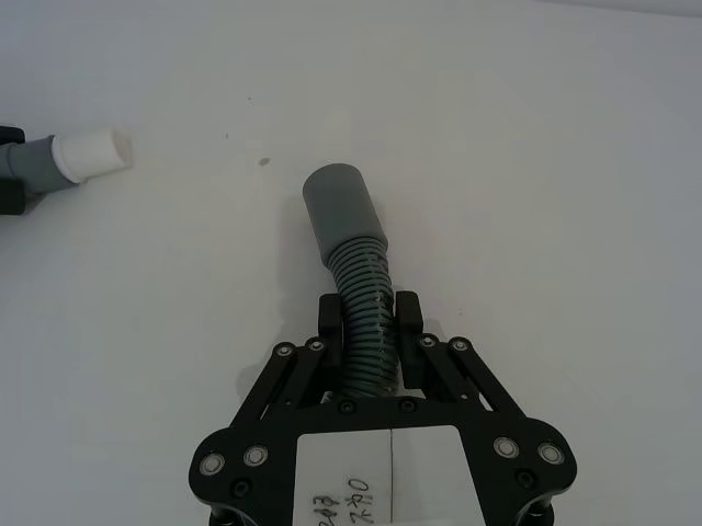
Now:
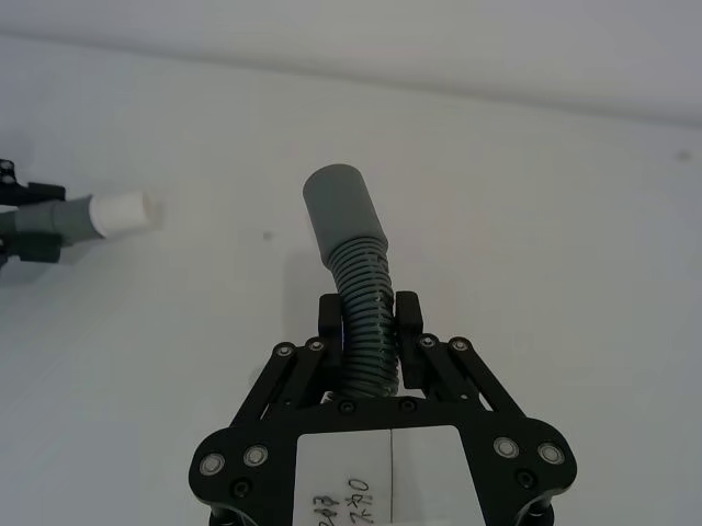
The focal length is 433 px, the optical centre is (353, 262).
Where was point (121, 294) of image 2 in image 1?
[90, 242]
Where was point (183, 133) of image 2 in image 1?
[157, 57]
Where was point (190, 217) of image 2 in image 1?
[167, 153]
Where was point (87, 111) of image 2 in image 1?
[44, 33]
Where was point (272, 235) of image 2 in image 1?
[262, 171]
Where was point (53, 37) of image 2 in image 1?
out of view
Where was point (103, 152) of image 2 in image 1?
[65, 81]
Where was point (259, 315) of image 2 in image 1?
[249, 262]
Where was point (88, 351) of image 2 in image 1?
[55, 307]
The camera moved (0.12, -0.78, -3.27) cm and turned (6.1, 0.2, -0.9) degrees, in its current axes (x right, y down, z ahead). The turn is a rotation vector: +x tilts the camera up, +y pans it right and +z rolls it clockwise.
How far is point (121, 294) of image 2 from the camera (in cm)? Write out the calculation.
Match in image 1: (90, 242)
Lens distortion: small
With the camera's turn undone = (90, 242) rotated by (-6.1, -0.2, 0.9) degrees = (88, 284)
Disparity in x = 88 - 121 = -33 px
Pixels from centre = 88 - 353 = -265 px
Depth = (focal length × move right - pixels from centre × move ahead) / disparity = (433 × 0.12 - (-265) × (-3.27)) / (-33) = (51.96 - 866.55) / (-33) = -814.59 / (-33) = 24.7 cm
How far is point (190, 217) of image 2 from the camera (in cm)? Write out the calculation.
Match in image 1: (167, 153)
Lens distortion: small
With the camera's turn undone = (167, 153) rotated by (-6.1, -0.2, 0.9) degrees = (170, 198)
Disparity in x = 170 - 190 = -20 px
Pixels from centre = 170 - 353 = -183 px
Depth = (focal length × move right - pixels from centre × move ahead) / disparity = (433 × 0.12 - (-183) × (-3.27)) / (-20) = (51.96 - 598.41) / (-20) = -546.45 / (-20) = 27.3 cm
